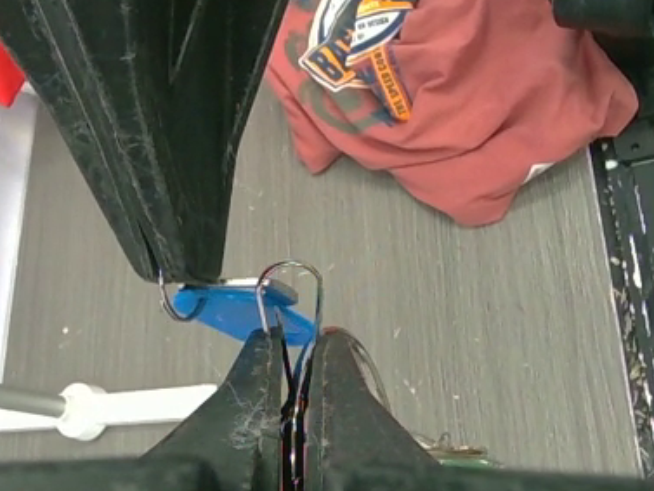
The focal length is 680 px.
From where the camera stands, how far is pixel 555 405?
0.512m

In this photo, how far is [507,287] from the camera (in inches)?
21.98

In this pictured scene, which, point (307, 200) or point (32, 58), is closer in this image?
point (32, 58)

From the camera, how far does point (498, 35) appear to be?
0.579 metres

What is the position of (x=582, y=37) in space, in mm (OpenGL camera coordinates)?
(199, 163, -542)

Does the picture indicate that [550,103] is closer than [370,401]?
No

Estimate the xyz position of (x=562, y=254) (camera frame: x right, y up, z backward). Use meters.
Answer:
(0.187, -0.007, -0.545)

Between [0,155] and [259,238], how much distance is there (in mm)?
453

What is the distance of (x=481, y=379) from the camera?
545 millimetres

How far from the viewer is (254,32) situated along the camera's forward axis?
0.444 ft

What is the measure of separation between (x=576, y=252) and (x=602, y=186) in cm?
5.8

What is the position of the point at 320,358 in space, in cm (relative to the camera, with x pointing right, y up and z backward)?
(-0.1, -2.0, -12.2)

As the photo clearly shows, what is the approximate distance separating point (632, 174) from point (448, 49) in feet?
0.582

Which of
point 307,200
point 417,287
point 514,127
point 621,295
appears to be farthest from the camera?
point 307,200

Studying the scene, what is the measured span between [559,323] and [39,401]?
498 millimetres

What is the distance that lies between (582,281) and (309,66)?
1.030ft

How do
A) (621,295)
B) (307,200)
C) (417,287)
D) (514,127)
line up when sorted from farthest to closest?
(307,200), (417,287), (514,127), (621,295)

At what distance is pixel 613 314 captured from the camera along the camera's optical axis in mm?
514

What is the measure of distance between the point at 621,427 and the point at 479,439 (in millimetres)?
104

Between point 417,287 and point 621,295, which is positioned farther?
point 417,287

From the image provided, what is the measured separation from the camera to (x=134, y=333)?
0.739 metres

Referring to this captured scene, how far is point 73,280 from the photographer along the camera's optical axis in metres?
0.813

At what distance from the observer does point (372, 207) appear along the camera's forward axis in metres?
0.643
